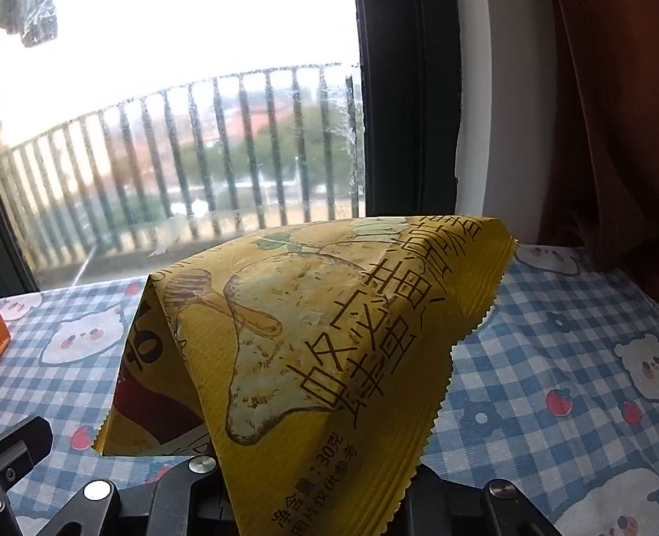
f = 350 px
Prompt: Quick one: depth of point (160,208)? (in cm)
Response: Approximately 54.3 cm

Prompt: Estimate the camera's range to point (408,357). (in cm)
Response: Approximately 8.3 cm

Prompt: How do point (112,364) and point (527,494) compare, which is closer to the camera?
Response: Point (527,494)

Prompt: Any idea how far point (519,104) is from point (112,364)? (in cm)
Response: Approximately 50.3 cm

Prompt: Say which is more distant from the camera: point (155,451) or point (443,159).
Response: Point (443,159)

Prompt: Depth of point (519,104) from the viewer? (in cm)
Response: Approximately 33.5 cm

